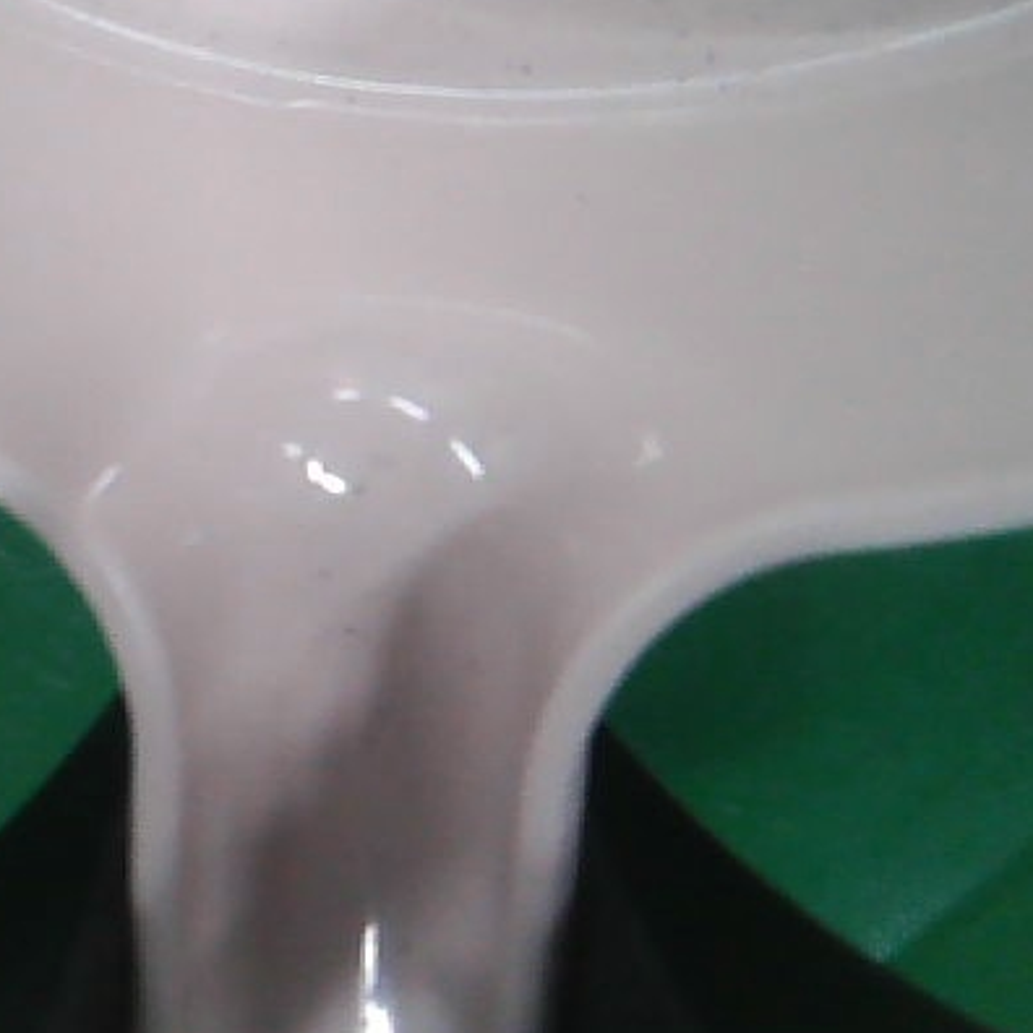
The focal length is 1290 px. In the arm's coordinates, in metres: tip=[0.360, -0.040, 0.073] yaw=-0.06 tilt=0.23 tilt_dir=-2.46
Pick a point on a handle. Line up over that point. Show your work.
Handle: at (343, 849)
Spot straight below the gripper: (345, 748)
Offset right in the picture: about 0.002 m
Offset up in the picture: about 0.010 m (measured parallel to the ground, though from here the point appears below the landing spot)
Picture right, in the arm's axes = (cos(yaw), sin(yaw)) = (cos(-0.06), sin(-0.06)) = (0.998, -0.060)
Picture up, in the arm's axes = (-sin(yaw), cos(yaw)) = (0.060, 0.998)
Move = offset right * picture right + offset up * picture up = 0.002 * (0.998, -0.060) + 0.010 * (0.060, 0.998) = (0.003, 0.010) m
New position = tip + move = (0.360, -0.040) + (0.003, 0.010) = (0.363, -0.030) m
Distance to move = sqrt(0.003^2 + 0.010^2) = 0.010 m
Lined up before moving (within 0.02 m)? 0.010 < 0.02, so yes
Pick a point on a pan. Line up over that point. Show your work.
Pan: at (382, 170)
Spot straight below the gripper: (345, 748)
Offset right in the picture: about -0.003 m
Offset up in the picture: about 0.044 m
Picture right, in the arm's axes = (cos(yaw), sin(yaw)) = (cos(-0.06), sin(-0.06)) = (0.998, -0.060)
Picture up, in the arm's axes = (-sin(yaw), cos(yaw)) = (0.060, 0.998)
Move = offset right * picture right + offset up * picture up = -0.003 * (0.998, -0.060) + 0.044 * (0.060, 0.998) = (0.000, 0.044) m
New position = tip + move = (0.360, -0.040) + (0.000, 0.044) = (0.360, 0.004) m
Distance to move = sqrt(0.000^2 + 0.044^2) = 0.044 m
Lined up before moving (within 0.02 m)? 0.044 >= 0.02, so no
